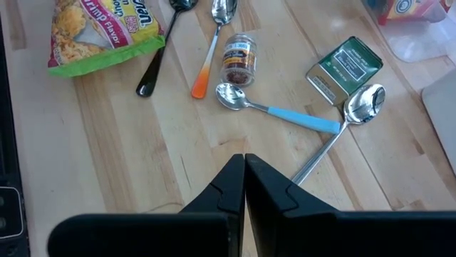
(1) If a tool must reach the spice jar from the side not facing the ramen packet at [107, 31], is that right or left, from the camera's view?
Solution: right
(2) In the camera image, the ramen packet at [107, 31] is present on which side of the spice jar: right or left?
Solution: left
